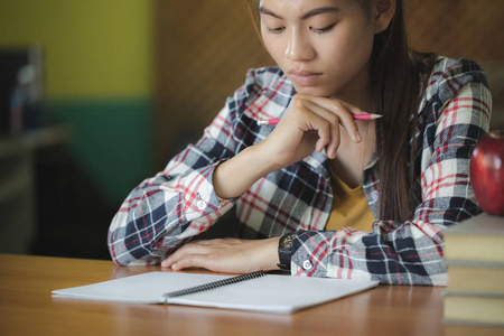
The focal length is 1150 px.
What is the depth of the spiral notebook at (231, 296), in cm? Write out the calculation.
Opposite edges: (56, 289), (342, 298)
Real size ≈ 26.4 cm
Size in the image = √((342 − 56)² + (298 − 289)²) = 286 px
Distance from the camera = focal length × real size ÷ size in the image = 1150 × 26.4 ÷ 286 = 106.2 cm
